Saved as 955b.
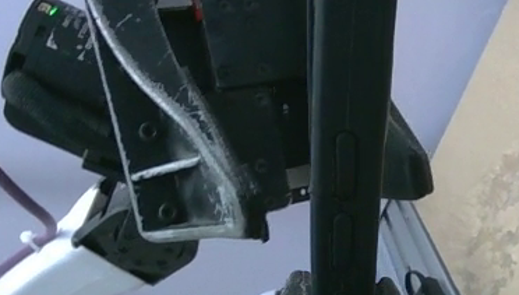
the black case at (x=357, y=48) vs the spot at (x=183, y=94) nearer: The black case at (x=357, y=48)
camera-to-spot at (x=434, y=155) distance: 67.8 centimeters
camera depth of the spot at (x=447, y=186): 61.8 centimeters
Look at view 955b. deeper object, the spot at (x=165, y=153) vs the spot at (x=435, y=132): The spot at (x=435, y=132)
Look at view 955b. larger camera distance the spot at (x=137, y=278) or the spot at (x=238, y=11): The spot at (x=137, y=278)
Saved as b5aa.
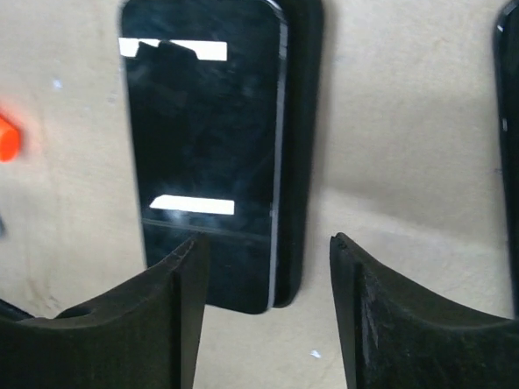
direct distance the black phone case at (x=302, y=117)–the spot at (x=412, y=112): 4.1 centimeters
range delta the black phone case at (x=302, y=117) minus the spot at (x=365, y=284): 5.7 centimeters
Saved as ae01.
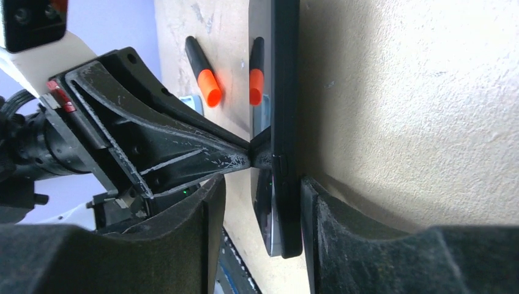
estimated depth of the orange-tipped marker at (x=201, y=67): 28.4 centimeters
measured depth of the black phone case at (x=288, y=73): 12.2 centimeters
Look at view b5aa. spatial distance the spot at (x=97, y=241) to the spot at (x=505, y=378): 26.1 centimeters
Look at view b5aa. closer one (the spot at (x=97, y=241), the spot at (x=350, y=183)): The spot at (x=350, y=183)
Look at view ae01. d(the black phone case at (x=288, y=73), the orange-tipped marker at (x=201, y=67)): 18.8 centimeters
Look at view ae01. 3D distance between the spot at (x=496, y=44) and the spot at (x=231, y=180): 25.8 centimeters
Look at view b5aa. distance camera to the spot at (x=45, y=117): 23.3 centimeters
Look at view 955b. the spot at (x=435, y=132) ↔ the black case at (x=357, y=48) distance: 65.5 centimeters
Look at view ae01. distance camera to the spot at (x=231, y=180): 30.4 centimeters
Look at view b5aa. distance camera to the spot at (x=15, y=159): 26.6 centimeters
